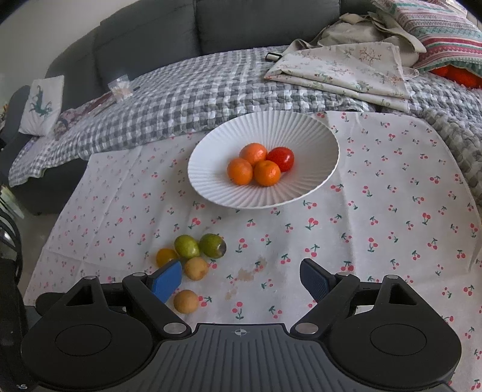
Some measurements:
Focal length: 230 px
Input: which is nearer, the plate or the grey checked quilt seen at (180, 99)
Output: the plate
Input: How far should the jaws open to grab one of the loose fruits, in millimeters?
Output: approximately 26mm
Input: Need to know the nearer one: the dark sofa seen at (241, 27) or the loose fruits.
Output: the loose fruits
